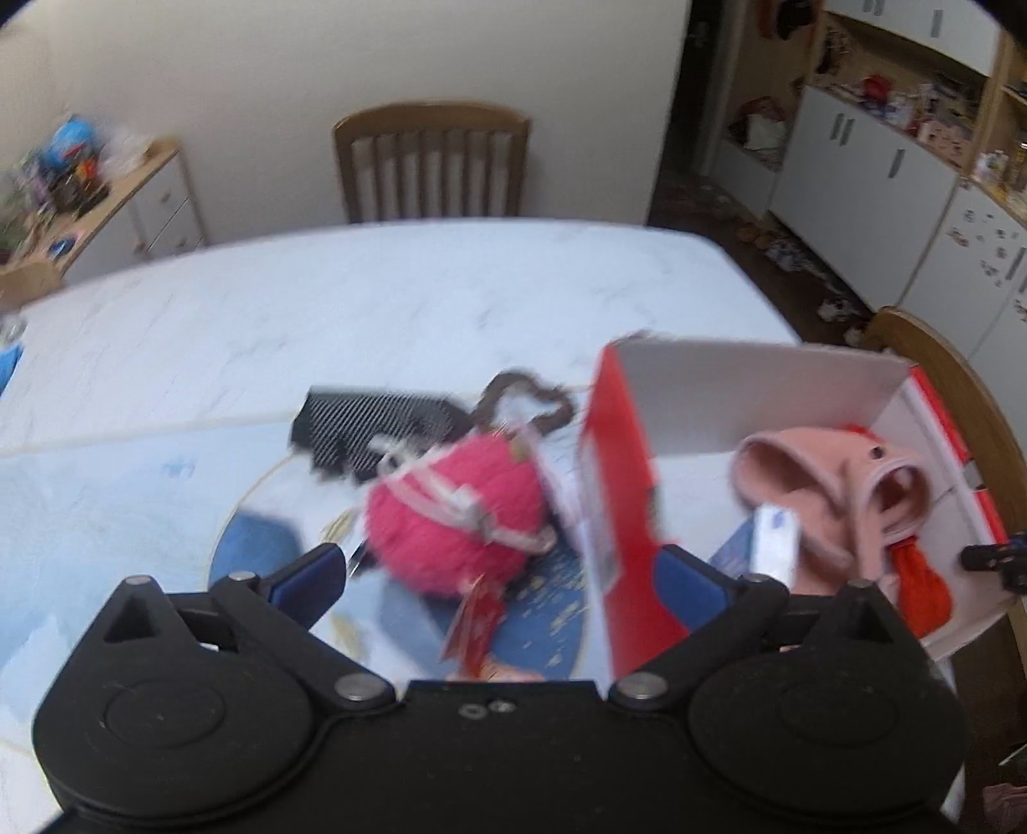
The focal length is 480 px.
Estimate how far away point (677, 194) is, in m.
2.506
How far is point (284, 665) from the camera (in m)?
0.062
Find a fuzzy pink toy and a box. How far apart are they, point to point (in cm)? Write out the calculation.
Fuzzy pink toy: pixel (493, 482), depth ≈ 22.7 cm
Box: pixel (672, 407), depth ≈ 30.5 cm
Difference in the image plane ≈ 12.3 cm
Depth difference = 30.5 − 22.7 = 7.8 cm
Distance = √(difference in the image plane² + depth difference²) = √(12.3² + 7.8²) = 14.6 cm
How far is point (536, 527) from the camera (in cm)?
23.7
